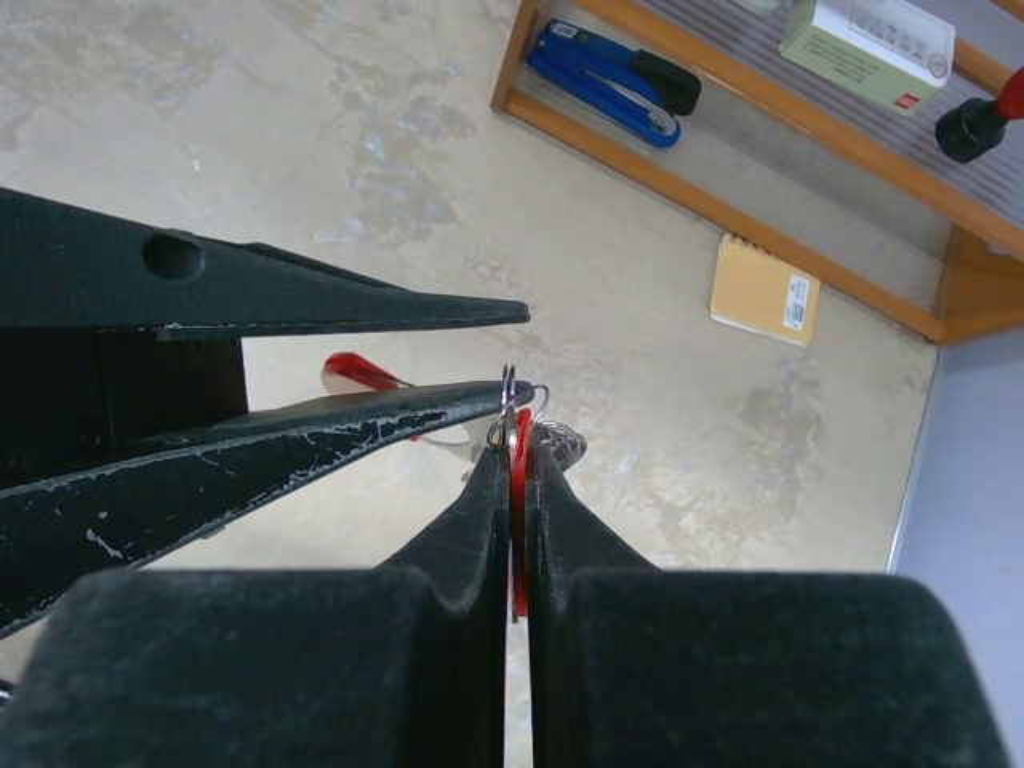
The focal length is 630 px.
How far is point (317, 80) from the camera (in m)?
0.52
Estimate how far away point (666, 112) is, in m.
0.57
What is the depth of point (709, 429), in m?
0.55
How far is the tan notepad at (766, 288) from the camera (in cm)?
61.4
